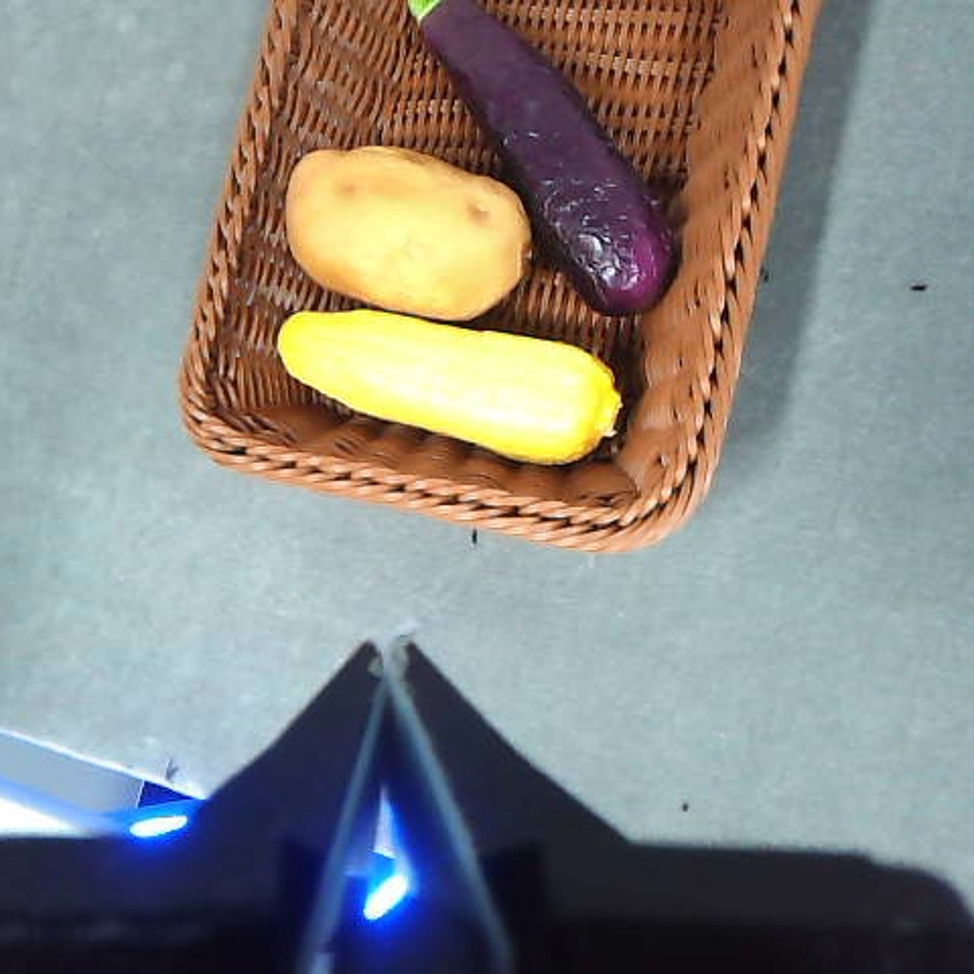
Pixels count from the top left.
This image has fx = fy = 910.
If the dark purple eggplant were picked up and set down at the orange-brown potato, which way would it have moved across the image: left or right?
Left
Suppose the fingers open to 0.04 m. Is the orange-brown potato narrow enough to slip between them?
No
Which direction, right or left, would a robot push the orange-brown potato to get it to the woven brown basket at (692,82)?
Right
